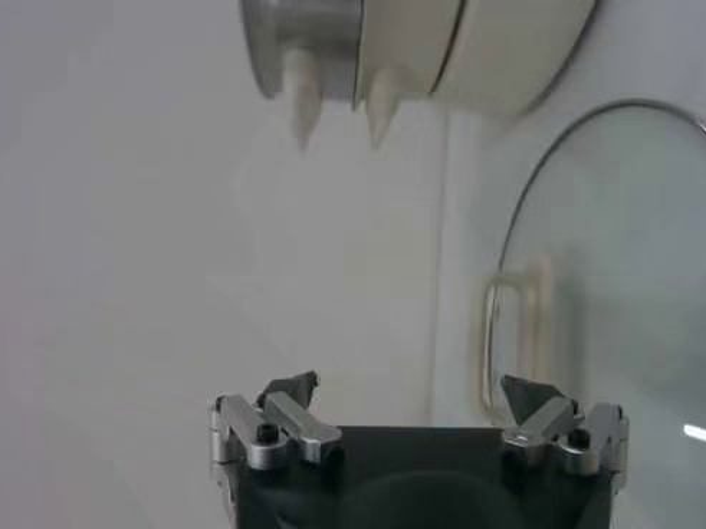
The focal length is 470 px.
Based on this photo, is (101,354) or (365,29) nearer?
(365,29)

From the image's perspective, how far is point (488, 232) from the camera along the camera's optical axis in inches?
18.58

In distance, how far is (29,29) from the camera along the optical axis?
674 mm

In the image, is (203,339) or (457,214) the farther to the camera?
(203,339)

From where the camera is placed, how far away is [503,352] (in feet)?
1.339

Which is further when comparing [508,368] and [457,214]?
[457,214]

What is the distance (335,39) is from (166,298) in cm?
48.0

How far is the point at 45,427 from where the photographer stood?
660mm

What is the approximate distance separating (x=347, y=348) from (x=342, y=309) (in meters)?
0.055

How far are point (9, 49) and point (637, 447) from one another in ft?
2.758

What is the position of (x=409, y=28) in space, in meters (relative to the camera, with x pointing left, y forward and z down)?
(-0.036, 0.301, -0.152)

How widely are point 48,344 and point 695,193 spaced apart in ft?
2.441

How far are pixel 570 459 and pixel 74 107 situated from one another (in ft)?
2.468

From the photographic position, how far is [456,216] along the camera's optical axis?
1.947 feet

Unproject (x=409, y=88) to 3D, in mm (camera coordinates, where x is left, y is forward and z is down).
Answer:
(-41, 342, -128)

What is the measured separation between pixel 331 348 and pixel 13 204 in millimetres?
468

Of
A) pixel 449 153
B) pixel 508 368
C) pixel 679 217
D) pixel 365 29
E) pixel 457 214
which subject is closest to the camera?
pixel 679 217

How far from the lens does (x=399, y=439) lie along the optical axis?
0.165 m

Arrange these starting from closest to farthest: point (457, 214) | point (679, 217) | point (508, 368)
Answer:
point (679, 217) → point (508, 368) → point (457, 214)

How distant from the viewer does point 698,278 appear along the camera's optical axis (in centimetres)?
19.9

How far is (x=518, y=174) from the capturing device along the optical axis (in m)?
0.402

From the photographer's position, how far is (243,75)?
698 mm

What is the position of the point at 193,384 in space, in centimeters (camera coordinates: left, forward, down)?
(21.8, 66.7, 16.5)
